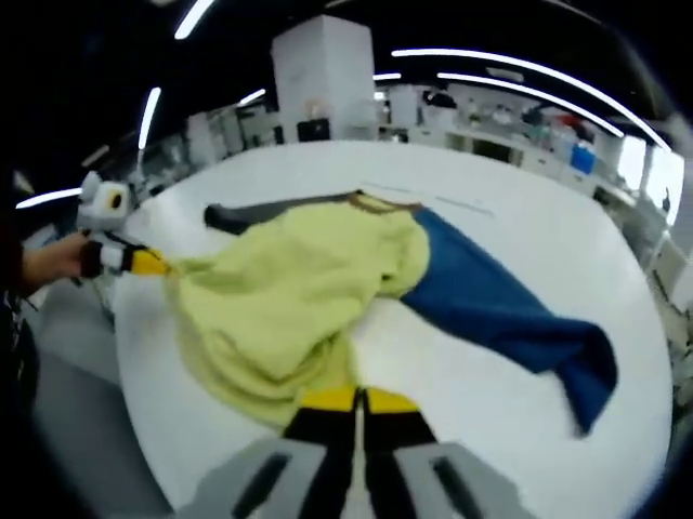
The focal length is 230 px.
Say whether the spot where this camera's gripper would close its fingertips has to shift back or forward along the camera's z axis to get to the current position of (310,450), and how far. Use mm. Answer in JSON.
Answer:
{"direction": "back", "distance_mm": 71}

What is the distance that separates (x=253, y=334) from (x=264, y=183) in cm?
54.0

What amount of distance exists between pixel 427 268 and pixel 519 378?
14.9 cm

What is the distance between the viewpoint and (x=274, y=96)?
2401 millimetres

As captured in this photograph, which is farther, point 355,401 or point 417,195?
point 417,195

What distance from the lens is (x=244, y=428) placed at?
132 millimetres

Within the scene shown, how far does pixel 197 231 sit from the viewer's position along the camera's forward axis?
398 mm

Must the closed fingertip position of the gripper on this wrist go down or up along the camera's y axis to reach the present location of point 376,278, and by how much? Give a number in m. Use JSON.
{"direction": "up", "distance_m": 0.056}

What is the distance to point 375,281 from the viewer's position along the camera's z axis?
0.687ft

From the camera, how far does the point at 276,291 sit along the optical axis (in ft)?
0.618

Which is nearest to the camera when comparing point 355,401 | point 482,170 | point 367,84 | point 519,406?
point 355,401

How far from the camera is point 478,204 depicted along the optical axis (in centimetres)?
36.2

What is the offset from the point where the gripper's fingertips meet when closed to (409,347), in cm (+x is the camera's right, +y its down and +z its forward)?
(3.3, 0.0, 4.7)

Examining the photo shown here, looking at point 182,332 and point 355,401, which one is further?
point 182,332

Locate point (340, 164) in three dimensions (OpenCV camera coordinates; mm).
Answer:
(-43, -335, 603)

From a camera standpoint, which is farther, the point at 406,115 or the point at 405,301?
the point at 406,115

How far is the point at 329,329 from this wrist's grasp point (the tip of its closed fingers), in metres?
0.048

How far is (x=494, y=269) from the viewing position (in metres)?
0.232

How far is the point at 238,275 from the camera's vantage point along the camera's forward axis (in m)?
0.194

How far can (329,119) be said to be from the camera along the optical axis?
7.343 ft

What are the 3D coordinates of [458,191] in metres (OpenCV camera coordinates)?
(0.211, -0.180, 0.407)

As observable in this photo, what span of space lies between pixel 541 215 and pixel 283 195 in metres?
0.551

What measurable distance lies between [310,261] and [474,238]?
8.84 inches

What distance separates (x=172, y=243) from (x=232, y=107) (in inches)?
236.51

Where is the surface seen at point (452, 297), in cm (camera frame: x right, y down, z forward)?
(9.3, 1.8, 20.5)

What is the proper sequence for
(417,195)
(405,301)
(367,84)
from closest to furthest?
(405,301) < (417,195) < (367,84)

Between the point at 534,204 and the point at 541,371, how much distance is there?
415 mm
